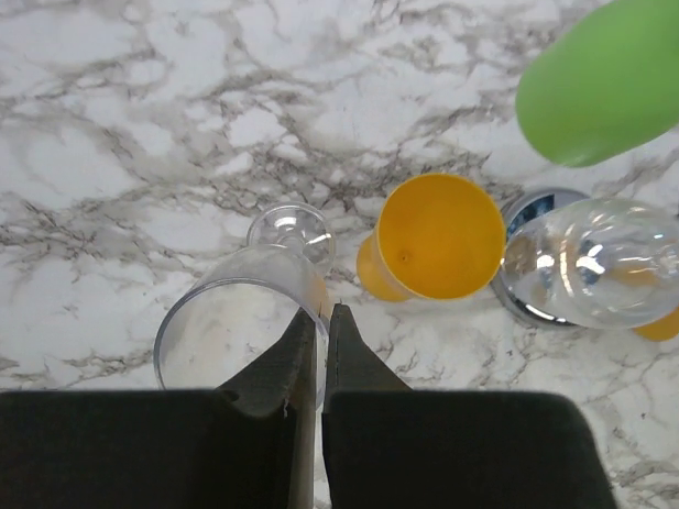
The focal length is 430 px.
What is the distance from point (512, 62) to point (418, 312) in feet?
0.976

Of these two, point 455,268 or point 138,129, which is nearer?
point 455,268

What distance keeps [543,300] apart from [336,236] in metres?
0.234

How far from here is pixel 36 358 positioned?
0.403m

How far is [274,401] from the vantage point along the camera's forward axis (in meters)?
0.069

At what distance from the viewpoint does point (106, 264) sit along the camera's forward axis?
417 millimetres

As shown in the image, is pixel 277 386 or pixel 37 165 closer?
pixel 277 386

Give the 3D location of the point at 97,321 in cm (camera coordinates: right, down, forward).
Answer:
(-23.0, 6.4, 41.0)

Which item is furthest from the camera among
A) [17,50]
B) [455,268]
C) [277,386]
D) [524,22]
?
[524,22]

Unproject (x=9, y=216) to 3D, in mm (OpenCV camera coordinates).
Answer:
(-319, -37, 418)

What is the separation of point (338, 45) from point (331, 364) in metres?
0.445

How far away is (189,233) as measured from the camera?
1.399 feet

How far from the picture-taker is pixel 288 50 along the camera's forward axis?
0.459 meters

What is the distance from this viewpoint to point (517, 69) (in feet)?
1.551

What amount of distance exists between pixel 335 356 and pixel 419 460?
68 millimetres

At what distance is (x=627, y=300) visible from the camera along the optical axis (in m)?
0.198

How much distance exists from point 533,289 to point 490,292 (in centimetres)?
20.1

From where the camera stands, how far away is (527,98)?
26.4cm

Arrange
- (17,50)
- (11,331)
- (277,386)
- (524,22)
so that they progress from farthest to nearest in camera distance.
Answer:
(524,22), (17,50), (11,331), (277,386)

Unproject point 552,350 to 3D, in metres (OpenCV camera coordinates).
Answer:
(0.218, 0.098, 0.434)

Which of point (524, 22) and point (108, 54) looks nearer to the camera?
point (108, 54)

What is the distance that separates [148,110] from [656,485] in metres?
0.639

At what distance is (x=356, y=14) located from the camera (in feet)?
1.540
